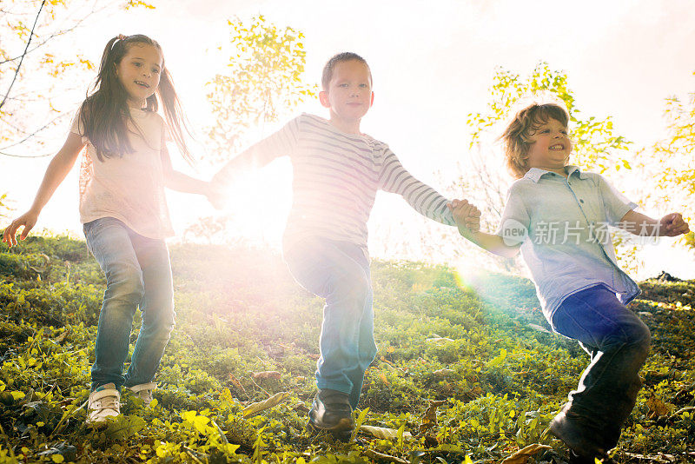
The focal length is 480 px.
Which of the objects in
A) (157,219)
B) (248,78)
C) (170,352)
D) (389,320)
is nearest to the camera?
(157,219)

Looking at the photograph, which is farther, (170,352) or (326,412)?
(170,352)

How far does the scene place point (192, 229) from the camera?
11164 mm

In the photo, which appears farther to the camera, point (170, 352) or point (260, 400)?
point (170, 352)

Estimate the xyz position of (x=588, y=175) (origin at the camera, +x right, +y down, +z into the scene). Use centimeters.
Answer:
(161, -38, 322)

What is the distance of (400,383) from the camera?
13.6 feet

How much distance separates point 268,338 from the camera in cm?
543

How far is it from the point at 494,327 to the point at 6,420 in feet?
19.4

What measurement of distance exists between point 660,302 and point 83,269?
1056 centimetres

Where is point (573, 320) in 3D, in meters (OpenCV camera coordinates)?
(1.24, 0.48, 2.62)

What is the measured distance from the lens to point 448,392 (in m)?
4.36

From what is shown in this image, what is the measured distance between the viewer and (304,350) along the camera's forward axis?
207 inches

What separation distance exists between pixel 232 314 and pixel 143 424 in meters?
3.66

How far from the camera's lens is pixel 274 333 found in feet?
18.3

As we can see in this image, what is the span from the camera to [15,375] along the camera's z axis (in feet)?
9.75

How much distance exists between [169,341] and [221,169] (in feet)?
7.06

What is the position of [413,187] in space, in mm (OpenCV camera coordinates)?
(456, -311, 3342)

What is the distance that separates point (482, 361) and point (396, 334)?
1086 millimetres

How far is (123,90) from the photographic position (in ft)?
10.9

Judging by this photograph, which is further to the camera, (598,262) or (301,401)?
(301,401)

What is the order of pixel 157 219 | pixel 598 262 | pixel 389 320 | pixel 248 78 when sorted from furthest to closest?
pixel 248 78 > pixel 389 320 > pixel 157 219 > pixel 598 262

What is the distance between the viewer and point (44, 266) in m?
6.74

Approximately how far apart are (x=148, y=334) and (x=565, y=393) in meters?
3.68
